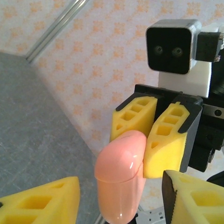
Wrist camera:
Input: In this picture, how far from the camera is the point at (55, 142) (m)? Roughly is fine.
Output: 0.65 m.
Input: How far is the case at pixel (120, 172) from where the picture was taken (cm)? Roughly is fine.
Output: 9 cm.
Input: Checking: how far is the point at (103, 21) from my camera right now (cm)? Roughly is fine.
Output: 76 cm.
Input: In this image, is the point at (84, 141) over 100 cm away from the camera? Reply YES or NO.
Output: NO.
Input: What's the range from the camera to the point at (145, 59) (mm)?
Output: 732 mm.
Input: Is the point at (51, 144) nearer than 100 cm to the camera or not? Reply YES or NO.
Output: YES.
